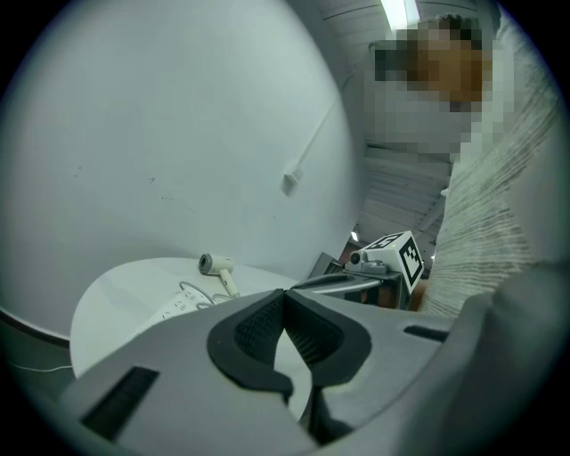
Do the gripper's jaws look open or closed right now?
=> The gripper looks closed or nearly so, with its tips meeting.
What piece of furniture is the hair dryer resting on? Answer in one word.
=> Table
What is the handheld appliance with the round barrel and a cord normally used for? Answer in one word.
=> Drying
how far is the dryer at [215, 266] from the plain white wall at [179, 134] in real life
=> Roughly 18 in.
